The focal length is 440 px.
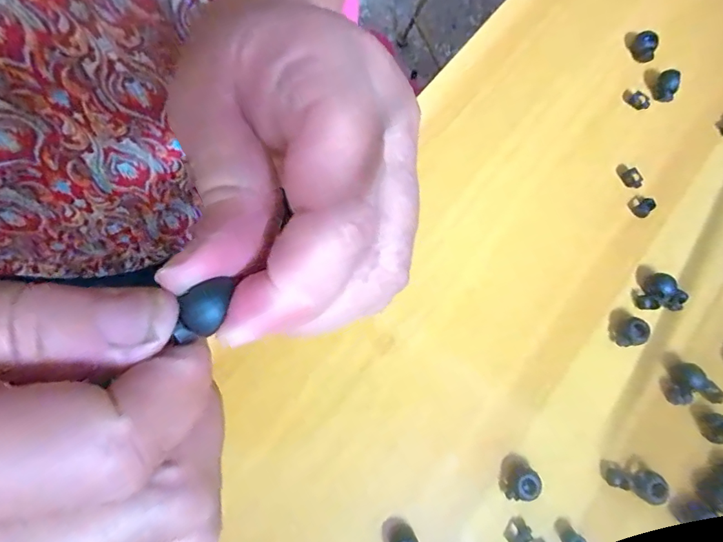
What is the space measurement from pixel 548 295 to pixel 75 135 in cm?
27.7

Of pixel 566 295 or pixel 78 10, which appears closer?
pixel 78 10

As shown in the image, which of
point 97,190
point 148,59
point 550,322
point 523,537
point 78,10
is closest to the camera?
point 78,10

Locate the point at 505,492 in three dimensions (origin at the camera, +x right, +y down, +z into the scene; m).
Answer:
(0.076, 0.116, 0.229)

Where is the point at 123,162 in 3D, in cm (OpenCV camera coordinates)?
(-12.6, -5.7, 24.1)

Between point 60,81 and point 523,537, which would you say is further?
point 523,537

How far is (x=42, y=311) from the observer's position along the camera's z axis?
9.8cm

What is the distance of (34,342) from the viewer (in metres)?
0.097

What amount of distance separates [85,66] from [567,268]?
0.920 ft

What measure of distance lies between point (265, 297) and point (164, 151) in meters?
0.180

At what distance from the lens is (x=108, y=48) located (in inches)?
7.32

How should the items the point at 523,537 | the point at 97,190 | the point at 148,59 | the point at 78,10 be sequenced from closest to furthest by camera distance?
1. the point at 78,10
2. the point at 148,59
3. the point at 523,537
4. the point at 97,190

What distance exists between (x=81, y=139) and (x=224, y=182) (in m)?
0.151

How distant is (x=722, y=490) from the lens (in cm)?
22.7

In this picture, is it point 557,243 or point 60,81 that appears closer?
point 60,81

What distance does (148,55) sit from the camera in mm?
191

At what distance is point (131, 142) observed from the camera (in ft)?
0.764

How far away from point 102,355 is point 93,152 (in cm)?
17.0

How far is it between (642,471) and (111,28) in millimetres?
327

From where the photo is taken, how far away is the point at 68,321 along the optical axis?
9.9 centimetres

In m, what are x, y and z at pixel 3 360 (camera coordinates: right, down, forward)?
(-0.074, 0.019, 0.095)

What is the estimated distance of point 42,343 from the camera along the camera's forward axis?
3.83 inches

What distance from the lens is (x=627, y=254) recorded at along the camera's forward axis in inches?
10.72
